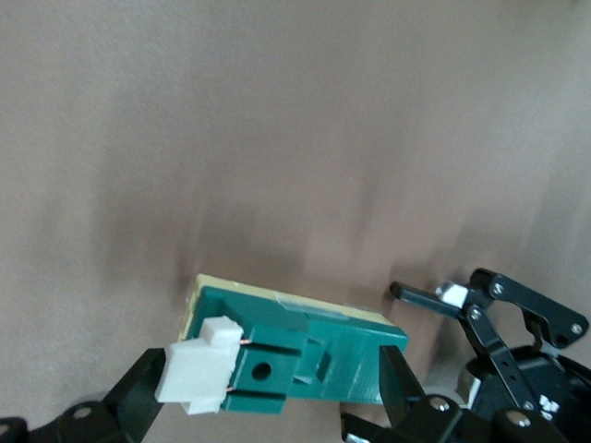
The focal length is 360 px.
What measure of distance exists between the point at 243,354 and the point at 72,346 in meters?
0.09

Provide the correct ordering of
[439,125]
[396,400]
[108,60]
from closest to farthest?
1. [396,400]
2. [108,60]
3. [439,125]

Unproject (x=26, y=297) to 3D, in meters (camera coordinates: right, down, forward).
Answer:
(-0.119, 0.033, 0.155)

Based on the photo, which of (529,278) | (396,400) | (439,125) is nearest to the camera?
(396,400)

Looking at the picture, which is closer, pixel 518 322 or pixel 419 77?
pixel 419 77

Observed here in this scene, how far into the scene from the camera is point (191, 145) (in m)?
0.17

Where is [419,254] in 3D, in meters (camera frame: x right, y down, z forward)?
(0.077, 0.020, 0.226)

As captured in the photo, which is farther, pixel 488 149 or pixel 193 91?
pixel 488 149

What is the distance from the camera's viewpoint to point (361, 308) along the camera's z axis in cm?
21.2

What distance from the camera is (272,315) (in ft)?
0.53

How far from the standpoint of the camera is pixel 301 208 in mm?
192

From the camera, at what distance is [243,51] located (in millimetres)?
167

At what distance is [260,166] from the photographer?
180 millimetres

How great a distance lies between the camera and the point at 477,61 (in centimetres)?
21.3

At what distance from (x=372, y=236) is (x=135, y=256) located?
0.421ft

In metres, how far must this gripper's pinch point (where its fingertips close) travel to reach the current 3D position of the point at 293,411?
0.07

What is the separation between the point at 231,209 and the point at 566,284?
10.86 inches

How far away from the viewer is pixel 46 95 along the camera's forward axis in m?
0.14

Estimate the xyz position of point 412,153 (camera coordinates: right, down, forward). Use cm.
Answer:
(6.7, -4.1, 21.0)

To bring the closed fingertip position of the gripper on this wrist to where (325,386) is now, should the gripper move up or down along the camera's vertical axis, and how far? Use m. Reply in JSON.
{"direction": "down", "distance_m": 0.023}

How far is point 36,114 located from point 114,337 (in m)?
0.10

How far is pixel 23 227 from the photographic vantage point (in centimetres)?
15.0

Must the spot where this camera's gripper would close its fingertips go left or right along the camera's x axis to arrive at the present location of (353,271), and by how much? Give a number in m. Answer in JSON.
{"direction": "right", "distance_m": 0.044}

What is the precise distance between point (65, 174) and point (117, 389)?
0.09 m

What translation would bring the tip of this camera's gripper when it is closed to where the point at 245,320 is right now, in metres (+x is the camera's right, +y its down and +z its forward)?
(-0.011, -0.019, -0.014)

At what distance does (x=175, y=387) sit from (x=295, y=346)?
0.165 feet

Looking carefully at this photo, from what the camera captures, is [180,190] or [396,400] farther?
[180,190]
